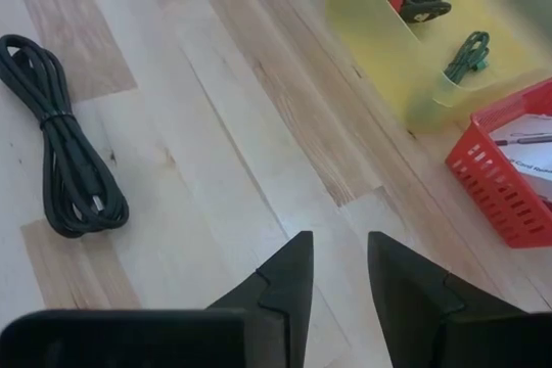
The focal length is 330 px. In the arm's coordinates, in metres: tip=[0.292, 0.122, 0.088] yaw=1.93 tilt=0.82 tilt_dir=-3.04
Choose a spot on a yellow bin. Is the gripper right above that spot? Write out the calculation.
Yellow bin: pixel (550, 35)
Where the gripper would land: (279, 287)
Gap right in the picture ~ 0.308 m
Gap up in the picture ~ 0.298 m
Picture right, in the arm's axes = (cos(yaw), sin(yaw)) = (cos(1.93), sin(1.93)) = (-0.352, 0.936)
Picture up, in the arm's axes = (-sin(yaw), cos(yaw)) = (-0.936, -0.352)
Move = gap right * picture right + gap up * picture up = 0.308 * (-0.352, 0.936) + 0.298 * (-0.936, -0.352) = (-0.387, 0.183) m
New position = tip + move = (0.292, 0.122) + (-0.387, 0.183) = (-0.095, 0.305) m
Distance to move = sqrt((-0.387)**2 + 0.183**2) = 0.428 m
Lined up (within 0.02 m)? 0.428 >= 0.02, so no
